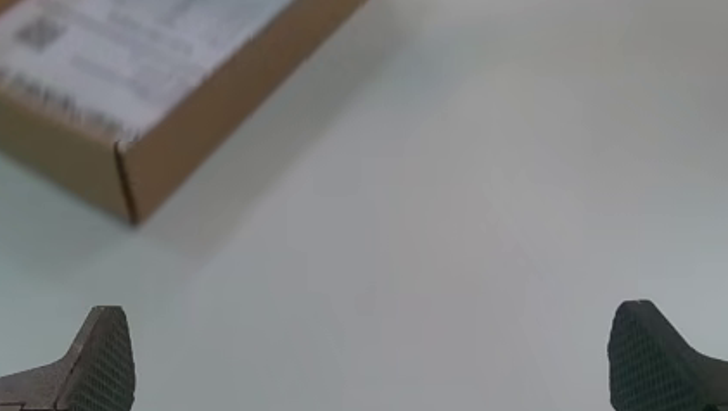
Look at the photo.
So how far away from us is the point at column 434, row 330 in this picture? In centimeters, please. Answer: The depth is 35.5 cm.
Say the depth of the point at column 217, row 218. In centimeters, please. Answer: It's about 39.3 cm away.
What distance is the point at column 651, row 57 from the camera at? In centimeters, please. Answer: The point at column 651, row 57 sits about 49.0 cm away.
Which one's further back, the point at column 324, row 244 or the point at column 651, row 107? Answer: My answer is the point at column 651, row 107.
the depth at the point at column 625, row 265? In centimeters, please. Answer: Depth: 38.2 cm.
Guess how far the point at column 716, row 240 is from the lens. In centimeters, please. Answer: I'd say 39.3 cm.
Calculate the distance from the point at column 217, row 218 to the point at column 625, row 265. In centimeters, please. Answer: It comes to 20.9 cm.
